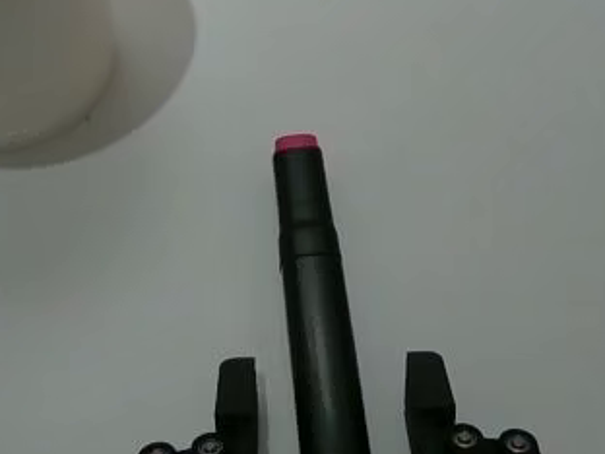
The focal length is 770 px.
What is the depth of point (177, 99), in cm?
22.7
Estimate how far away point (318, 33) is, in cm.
24.2
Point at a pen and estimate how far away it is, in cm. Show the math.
Location: (318, 280)
Edge pixels: (290, 342), (351, 336)
Span in the image = √((351 − 290)² + (342 − 336)²) = 61 px
Physical span ≈ 1.5 cm
Depth = focal length × physical span ÷ span in the image = 770 × 1.5 ÷ 61 = 18.9 cm
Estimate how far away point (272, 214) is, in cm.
21.1
